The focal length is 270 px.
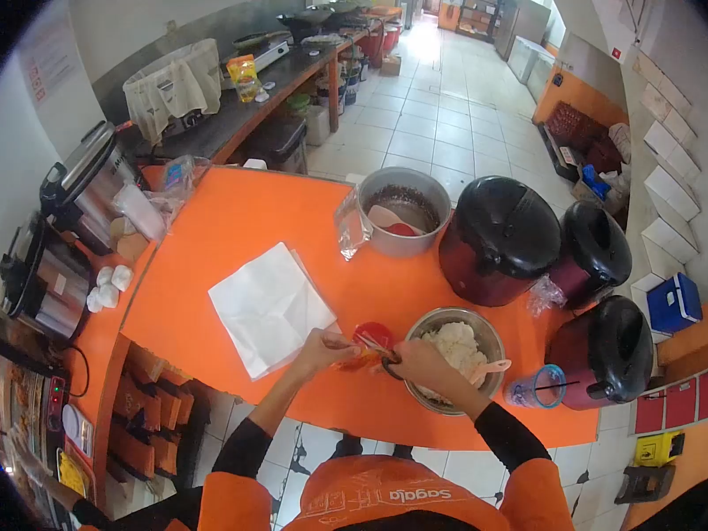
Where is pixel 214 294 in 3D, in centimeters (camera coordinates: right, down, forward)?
(-37.3, 7.5, 65.5)

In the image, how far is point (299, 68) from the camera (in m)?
1.484

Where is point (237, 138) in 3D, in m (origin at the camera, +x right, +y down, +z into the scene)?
(-0.523, -0.564, 1.034)

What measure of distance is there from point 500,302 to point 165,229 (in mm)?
1026

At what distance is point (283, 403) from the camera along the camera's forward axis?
1.252 ft

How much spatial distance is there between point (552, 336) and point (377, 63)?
12.002ft

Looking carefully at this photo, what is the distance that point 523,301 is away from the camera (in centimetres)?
65.4

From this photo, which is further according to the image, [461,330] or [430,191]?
[430,191]

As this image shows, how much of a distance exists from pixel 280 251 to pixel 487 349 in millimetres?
576

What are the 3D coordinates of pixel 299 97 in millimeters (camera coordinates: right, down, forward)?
(-491, -1457, 1996)

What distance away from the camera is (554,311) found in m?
0.658

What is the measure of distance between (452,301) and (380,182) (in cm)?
38.4

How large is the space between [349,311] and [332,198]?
1.101 feet

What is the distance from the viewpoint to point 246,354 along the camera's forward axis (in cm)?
58.3

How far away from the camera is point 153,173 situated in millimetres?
878

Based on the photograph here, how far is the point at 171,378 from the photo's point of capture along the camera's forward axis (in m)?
0.943

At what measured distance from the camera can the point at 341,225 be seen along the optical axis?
0.696m

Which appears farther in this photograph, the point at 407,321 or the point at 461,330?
the point at 407,321

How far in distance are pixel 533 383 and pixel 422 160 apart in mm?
2186

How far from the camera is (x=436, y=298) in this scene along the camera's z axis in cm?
70.8
